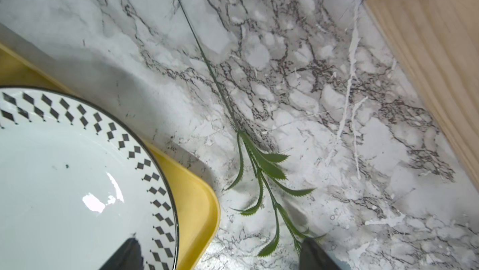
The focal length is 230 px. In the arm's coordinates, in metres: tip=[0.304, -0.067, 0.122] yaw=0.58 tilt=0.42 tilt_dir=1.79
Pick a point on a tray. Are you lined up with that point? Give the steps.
Tray: at (197, 201)
Spot straight below the gripper: (196, 168)
Offset right in the picture ≈ 0.000 m
Offset up in the picture ≈ -0.027 m
Picture right, in the arm's axes = (cos(yaw), sin(yaw)) = (cos(0.58), sin(0.58)) = (0.836, 0.548)
Picture up, in the arm's axes = (-sin(yaw), cos(yaw)) = (-0.548, 0.836)
Move = offset right × picture right + offset up × picture up = 0.000 × (0.836, 0.548) + (-0.027) × (-0.548, 0.836) = (0.015, -0.023) m
New position = tip + move = (0.304, -0.067) + (0.015, -0.023) = (0.319, -0.090) m
Distance to move = √(0.015² + (-0.023)²) = 0.027 m
Lined up (within 0.02 m)? 0.027 ≥ 0.02, so no
